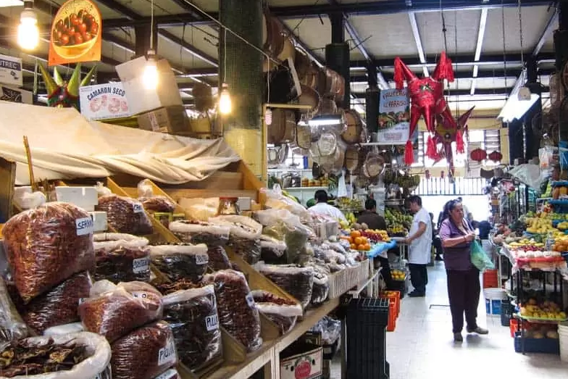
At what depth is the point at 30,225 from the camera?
1.99m

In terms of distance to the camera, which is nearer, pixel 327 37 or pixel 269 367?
pixel 269 367

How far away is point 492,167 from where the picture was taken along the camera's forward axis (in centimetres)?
2032

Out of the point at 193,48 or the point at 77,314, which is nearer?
the point at 77,314

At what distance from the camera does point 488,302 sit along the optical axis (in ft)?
27.8

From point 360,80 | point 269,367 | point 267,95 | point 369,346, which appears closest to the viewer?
point 269,367

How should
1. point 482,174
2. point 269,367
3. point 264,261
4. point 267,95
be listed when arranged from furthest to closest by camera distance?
1. point 482,174
2. point 267,95
3. point 264,261
4. point 269,367

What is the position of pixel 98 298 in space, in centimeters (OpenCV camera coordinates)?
(-61, 36, 196)

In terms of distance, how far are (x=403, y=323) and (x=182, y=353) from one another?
622 cm

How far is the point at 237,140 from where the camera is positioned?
6480mm

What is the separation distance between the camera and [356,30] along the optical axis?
11554 millimetres

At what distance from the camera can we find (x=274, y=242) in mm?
3993

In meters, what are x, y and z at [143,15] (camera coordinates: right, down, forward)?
(-2.40, -2.96, 10.09)

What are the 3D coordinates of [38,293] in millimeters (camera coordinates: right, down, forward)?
(-798, 340, 1938)

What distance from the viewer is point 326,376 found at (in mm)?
4808

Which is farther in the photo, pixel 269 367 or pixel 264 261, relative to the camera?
pixel 264 261

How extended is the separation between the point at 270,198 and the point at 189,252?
2639 millimetres

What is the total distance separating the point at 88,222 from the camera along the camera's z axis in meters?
2.13

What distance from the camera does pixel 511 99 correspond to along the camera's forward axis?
30.4 ft

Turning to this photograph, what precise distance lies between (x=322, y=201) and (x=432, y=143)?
2.08 m

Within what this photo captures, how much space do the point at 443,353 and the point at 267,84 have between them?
11.5 feet

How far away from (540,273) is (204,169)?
4.87 metres

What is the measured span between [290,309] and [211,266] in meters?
0.50
